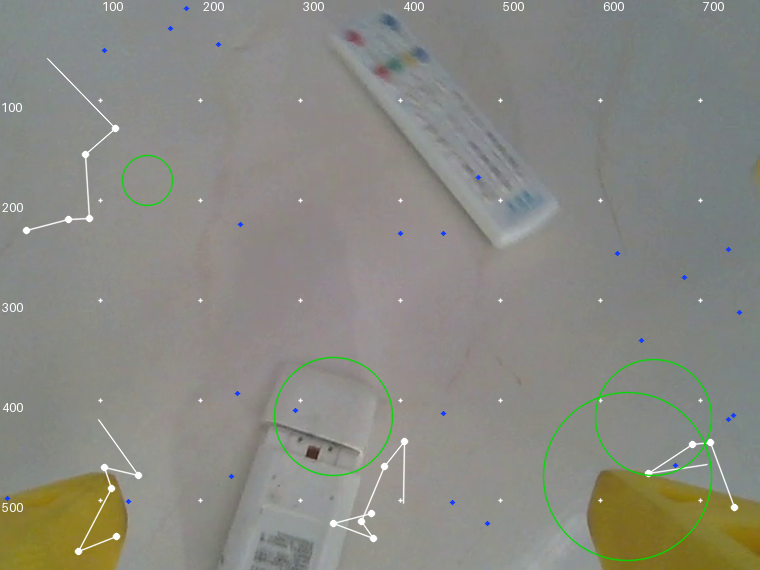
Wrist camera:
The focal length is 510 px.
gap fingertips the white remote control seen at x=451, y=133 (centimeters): 26.6
